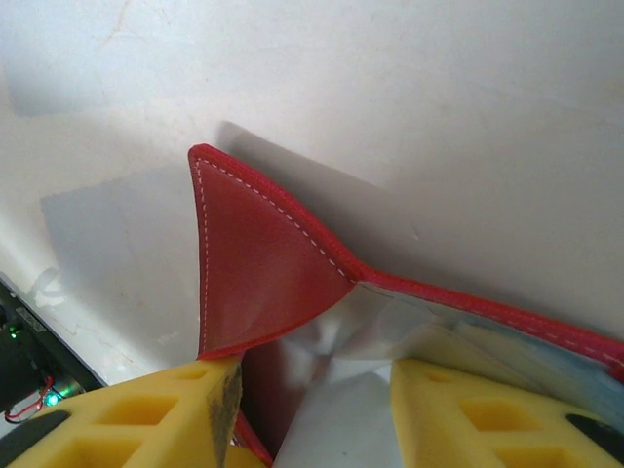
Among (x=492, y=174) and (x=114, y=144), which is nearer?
(x=492, y=174)

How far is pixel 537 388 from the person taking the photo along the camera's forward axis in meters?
0.070

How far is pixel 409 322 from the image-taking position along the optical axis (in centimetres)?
8.2

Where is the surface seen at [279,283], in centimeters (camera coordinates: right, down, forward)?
(-0.8, 1.2, 9.6)

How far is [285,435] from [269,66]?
11.4 centimetres

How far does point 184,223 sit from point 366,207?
0.071m

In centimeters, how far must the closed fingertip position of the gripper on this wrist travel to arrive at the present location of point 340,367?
0.9

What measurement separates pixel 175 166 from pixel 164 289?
0.195 feet

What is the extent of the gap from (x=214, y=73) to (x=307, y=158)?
3.4cm

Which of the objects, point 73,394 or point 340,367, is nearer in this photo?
point 340,367

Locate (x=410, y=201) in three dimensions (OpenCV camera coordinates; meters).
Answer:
(0.020, -0.007, 0.076)

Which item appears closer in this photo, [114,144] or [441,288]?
[441,288]

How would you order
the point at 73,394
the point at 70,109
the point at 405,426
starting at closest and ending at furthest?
the point at 405,426, the point at 70,109, the point at 73,394

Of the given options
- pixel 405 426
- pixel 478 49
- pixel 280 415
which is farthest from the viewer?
pixel 280 415

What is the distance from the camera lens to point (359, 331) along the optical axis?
0.301ft

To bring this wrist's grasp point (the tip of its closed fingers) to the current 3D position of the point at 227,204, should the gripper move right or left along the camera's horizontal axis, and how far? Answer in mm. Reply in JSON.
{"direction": "left", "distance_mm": 23}

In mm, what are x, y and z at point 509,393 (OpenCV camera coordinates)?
(37, 30, 71)

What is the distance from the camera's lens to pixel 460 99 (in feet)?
0.210

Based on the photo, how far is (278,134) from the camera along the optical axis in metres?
0.091

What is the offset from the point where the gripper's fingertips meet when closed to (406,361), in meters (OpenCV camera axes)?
(0.021, -0.004, -0.006)

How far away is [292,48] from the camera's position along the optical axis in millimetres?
80

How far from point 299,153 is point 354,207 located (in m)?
0.018

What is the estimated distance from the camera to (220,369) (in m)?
0.083

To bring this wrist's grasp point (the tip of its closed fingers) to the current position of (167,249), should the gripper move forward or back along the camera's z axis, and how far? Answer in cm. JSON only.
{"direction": "forward", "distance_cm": 4.9}

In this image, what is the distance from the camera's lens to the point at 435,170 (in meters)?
0.071

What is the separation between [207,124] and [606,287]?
0.095 meters

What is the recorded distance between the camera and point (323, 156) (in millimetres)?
85
